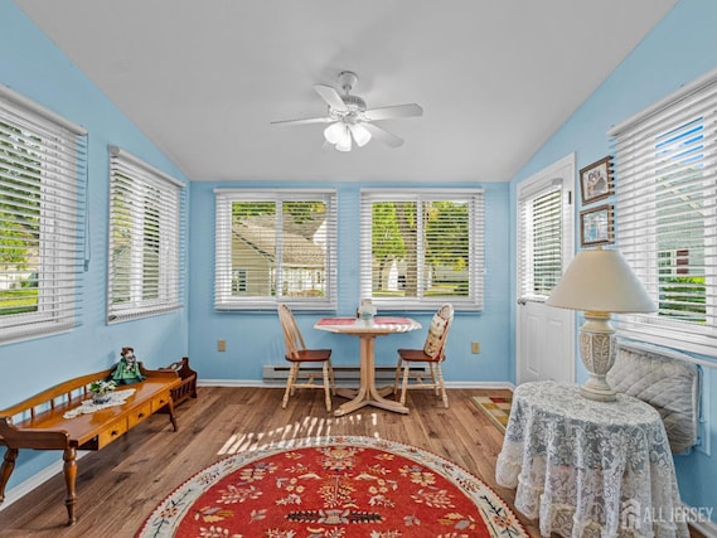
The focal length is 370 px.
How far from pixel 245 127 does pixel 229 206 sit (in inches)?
45.6

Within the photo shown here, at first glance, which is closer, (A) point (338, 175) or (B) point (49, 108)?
(B) point (49, 108)

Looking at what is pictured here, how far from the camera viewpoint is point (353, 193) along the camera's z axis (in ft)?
13.3

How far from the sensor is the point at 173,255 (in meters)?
3.74

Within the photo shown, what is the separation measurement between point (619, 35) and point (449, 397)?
3.06 meters

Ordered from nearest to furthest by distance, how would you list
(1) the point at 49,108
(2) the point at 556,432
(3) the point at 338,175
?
1. (2) the point at 556,432
2. (1) the point at 49,108
3. (3) the point at 338,175

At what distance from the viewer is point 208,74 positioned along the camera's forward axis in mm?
2539

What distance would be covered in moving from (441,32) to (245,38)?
3.83 ft

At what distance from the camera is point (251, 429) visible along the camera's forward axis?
2.89 m

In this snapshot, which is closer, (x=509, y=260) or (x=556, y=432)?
(x=556, y=432)

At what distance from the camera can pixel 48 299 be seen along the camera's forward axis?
2.31m

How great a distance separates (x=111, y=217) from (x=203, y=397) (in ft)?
6.17

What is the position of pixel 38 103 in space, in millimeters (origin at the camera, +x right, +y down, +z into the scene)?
(-1823, -941, 2098)

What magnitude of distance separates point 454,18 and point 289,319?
260cm

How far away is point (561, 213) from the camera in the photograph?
314 cm

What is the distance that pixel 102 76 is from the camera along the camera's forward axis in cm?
250

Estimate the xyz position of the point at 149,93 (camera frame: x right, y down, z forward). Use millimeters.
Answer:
(-1522, -1274, 2693)

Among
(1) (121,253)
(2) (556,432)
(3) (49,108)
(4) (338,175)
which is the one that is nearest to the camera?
(2) (556,432)

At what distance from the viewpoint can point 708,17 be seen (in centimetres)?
182

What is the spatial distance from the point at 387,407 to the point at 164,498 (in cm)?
181

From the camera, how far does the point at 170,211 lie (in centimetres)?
369

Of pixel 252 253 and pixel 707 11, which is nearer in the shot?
pixel 707 11

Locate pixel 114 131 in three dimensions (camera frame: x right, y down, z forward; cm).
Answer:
(-184, -103, 279)
